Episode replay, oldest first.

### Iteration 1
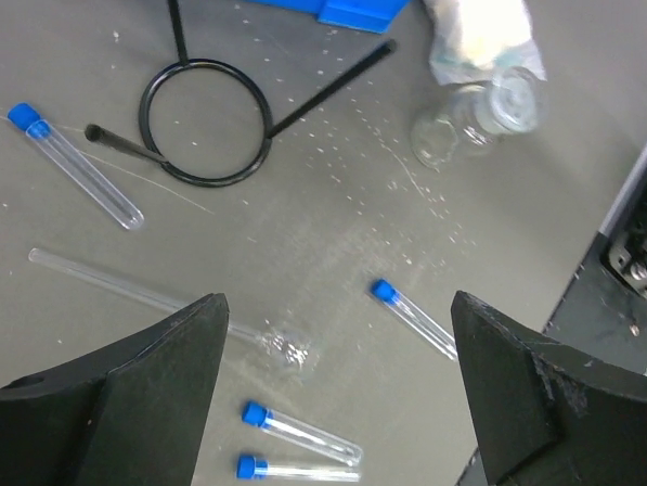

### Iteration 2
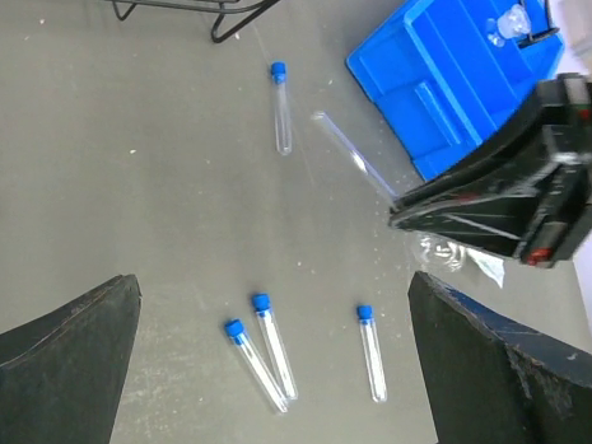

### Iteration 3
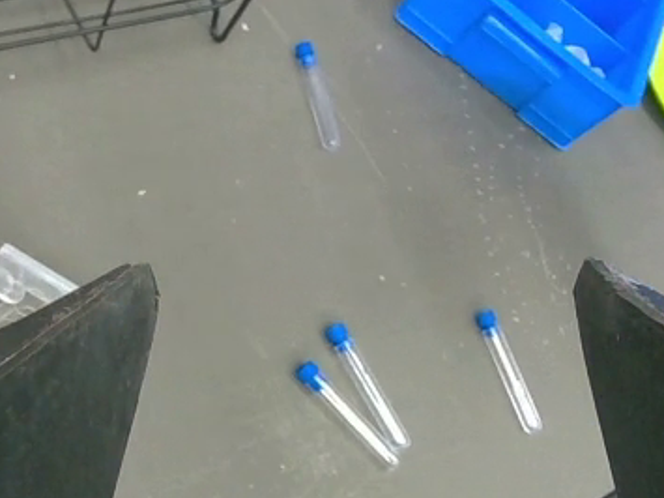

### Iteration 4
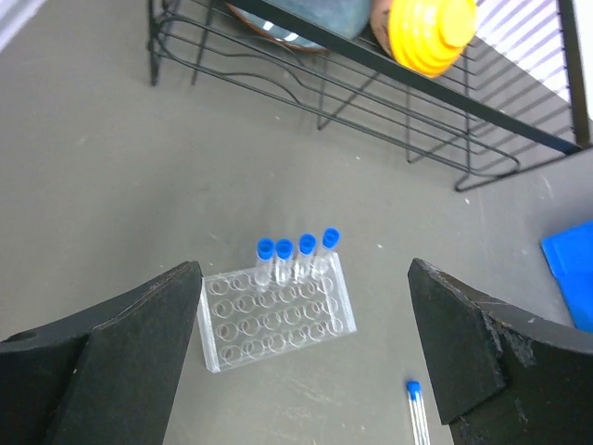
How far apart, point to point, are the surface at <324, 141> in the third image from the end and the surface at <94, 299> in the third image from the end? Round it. Approx. 39cm.
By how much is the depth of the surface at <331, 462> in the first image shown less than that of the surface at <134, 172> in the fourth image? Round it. 5cm.
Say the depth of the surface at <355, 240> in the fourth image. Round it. Approx. 40cm.
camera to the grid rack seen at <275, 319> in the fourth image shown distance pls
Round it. Approx. 34cm.
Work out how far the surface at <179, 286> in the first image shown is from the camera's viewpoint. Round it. Approx. 26cm.
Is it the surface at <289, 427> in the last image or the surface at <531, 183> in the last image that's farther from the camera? The surface at <531, 183> in the last image.
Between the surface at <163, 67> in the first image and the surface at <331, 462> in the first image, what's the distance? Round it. Approx. 28cm.
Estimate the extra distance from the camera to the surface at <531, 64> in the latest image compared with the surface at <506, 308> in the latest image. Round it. Approx. 53cm.
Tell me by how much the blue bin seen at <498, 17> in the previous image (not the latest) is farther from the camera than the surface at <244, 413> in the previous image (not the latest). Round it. Approx. 11cm.
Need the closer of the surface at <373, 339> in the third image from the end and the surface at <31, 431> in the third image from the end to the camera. The surface at <31, 431> in the third image from the end.
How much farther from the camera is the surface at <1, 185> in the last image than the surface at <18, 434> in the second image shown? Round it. 21cm.
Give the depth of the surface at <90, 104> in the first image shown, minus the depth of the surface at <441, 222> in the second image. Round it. -7cm.
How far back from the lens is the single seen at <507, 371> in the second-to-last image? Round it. Approx. 52cm.
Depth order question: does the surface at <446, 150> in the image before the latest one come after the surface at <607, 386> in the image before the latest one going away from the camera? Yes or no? Yes.
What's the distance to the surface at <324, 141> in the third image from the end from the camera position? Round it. Approx. 48cm.
